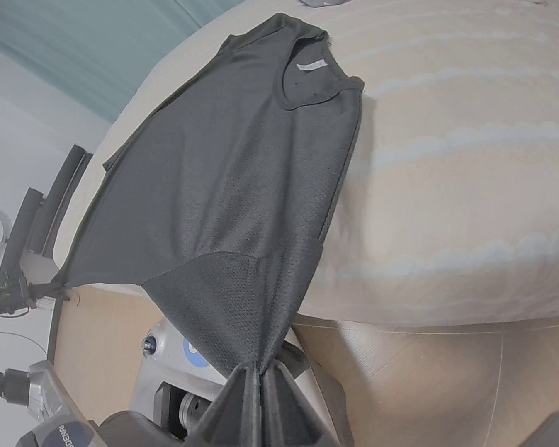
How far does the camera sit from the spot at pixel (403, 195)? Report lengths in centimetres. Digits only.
12.6
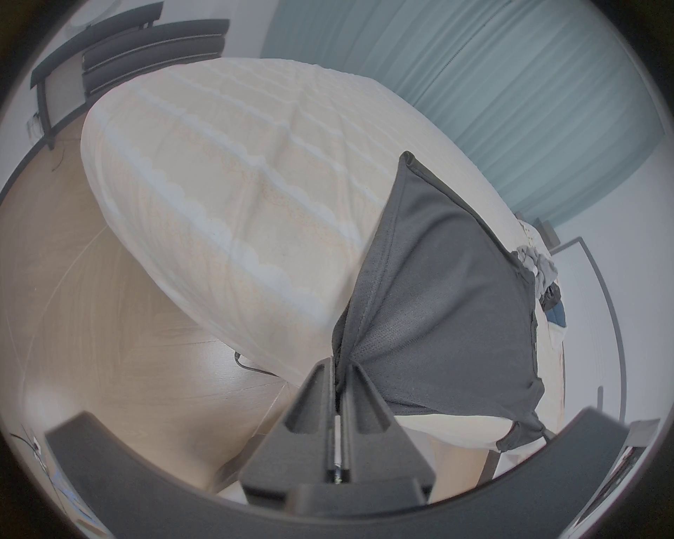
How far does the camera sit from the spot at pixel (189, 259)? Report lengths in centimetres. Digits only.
11.5
